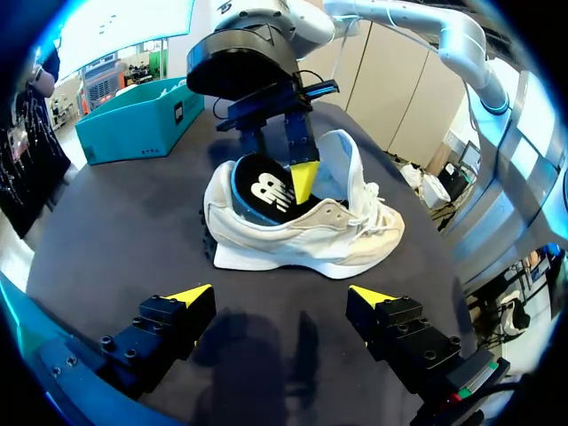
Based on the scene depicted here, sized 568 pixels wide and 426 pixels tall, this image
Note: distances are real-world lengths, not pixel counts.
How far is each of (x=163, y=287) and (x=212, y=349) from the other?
96 mm

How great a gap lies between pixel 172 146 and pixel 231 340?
42.6 cm

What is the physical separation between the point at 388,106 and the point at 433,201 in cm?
127.5

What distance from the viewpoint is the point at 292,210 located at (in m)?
0.177

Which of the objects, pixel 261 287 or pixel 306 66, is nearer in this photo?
pixel 261 287

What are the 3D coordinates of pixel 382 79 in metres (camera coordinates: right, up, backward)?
(1.138, 1.572, -1.487)

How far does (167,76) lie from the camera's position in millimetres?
1544

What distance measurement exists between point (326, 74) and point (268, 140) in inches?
70.61

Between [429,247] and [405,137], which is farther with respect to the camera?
[405,137]

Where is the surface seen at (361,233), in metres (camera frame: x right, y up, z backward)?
(0.091, -0.020, -0.203)

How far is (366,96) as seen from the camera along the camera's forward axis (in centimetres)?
169.1

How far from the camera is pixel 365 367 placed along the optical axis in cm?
15.7

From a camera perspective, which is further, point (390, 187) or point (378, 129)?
point (378, 129)

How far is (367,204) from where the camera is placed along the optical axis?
0.635 feet

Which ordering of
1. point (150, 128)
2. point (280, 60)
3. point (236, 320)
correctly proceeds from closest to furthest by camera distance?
point (280, 60)
point (236, 320)
point (150, 128)

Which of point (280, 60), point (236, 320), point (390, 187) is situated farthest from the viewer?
point (390, 187)

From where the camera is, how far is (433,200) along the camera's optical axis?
5.530 ft

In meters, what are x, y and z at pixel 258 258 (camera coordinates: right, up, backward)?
(-0.027, -0.048, -0.211)

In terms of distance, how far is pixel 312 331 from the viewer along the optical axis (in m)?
0.187

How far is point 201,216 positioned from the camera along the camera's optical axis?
269 mm

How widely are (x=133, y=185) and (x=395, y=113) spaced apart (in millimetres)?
2608

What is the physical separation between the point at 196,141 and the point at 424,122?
2.819 metres

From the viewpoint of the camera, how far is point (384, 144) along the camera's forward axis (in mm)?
2167
